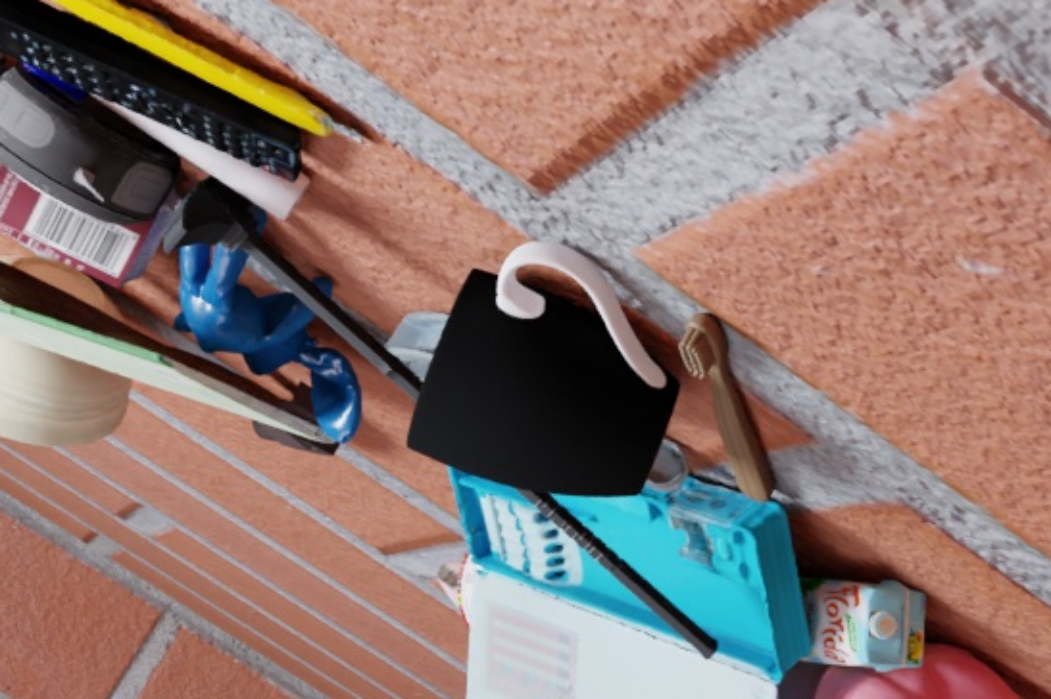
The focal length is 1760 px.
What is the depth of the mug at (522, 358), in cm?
73.8
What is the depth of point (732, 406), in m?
0.749
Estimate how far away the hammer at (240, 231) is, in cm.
81.2
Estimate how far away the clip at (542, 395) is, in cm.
84.1
